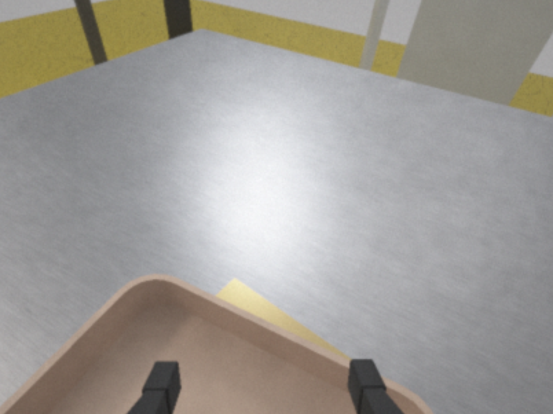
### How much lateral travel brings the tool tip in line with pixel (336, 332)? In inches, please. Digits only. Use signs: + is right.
2.6

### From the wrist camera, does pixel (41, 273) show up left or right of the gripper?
left

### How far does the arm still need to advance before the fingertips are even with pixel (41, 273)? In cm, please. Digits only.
19.7

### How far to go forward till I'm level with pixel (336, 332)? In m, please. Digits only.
0.151

